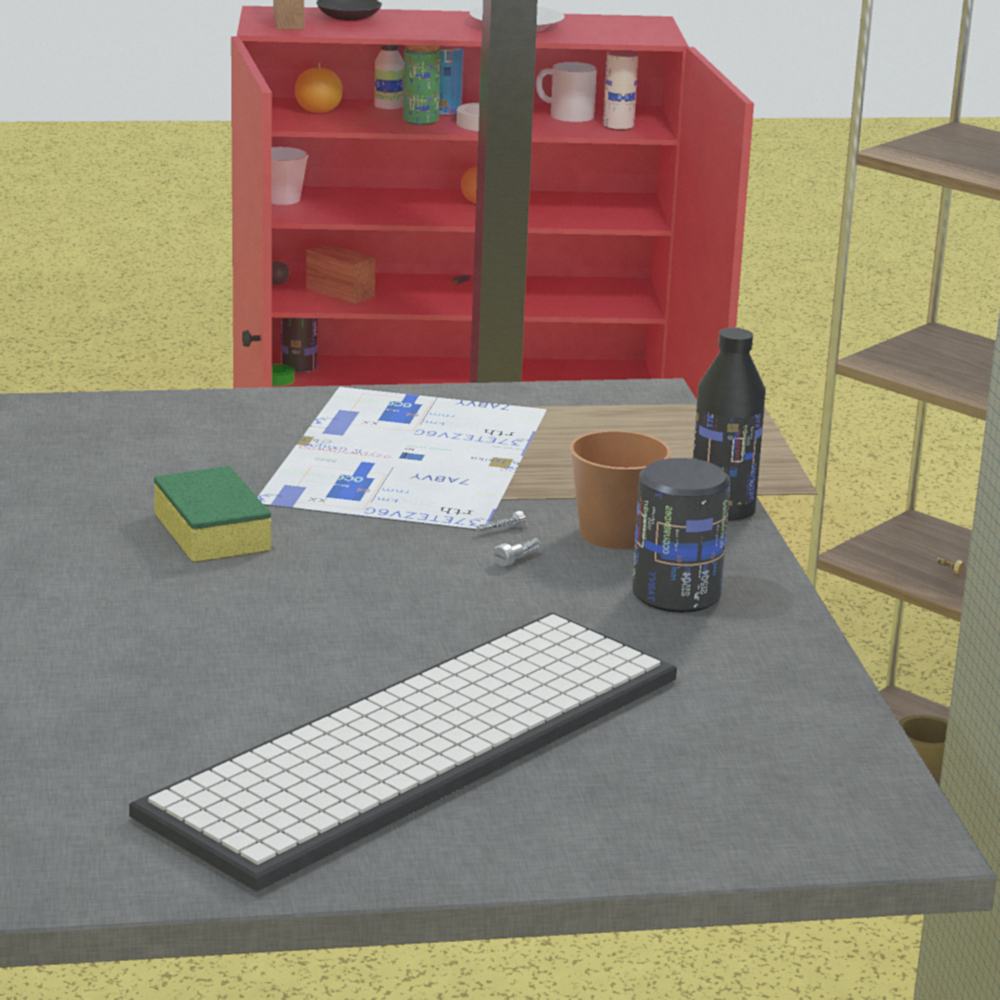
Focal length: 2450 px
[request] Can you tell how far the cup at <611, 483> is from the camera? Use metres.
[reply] ~2.08 metres
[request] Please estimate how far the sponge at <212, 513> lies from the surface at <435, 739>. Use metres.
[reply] ~0.39 metres
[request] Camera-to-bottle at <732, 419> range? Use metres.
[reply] ~2.14 metres
